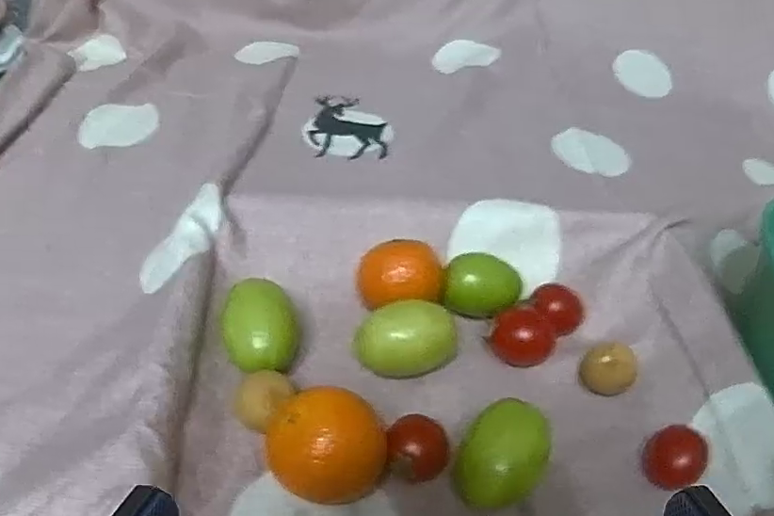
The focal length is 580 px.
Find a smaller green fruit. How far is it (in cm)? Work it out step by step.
Pixel: (483, 283)
Endpoints: (444, 285), (522, 285)
Size in pixels = 522 - 444 = 78 px
Real size: about 4.2 cm
Depth = focal length * real size / size in pixels = 580 * 4.2 / 78 = 31.2 cm
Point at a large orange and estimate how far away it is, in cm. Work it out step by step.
Pixel: (326, 441)
Endpoints: (266, 444), (387, 444)
Size in pixels = 387 - 266 = 121 px
Real size: about 4.5 cm
Depth = focal length * real size / size in pixels = 580 * 4.5 / 121 = 21.6 cm
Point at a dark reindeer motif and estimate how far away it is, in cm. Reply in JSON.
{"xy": [331, 121], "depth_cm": 43.5}
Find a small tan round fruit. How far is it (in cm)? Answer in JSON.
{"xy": [608, 368], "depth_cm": 27.1}
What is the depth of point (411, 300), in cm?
26.9
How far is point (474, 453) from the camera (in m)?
0.22
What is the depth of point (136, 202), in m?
0.34
